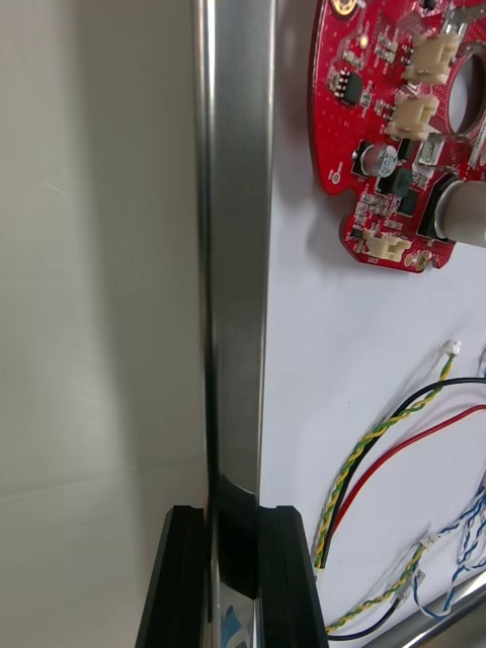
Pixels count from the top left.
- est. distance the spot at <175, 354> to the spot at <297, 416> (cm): 6
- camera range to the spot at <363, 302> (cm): 14
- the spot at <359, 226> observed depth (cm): 12
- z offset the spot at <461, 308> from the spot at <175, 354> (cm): 4
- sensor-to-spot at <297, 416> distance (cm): 15
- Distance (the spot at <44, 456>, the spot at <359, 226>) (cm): 12
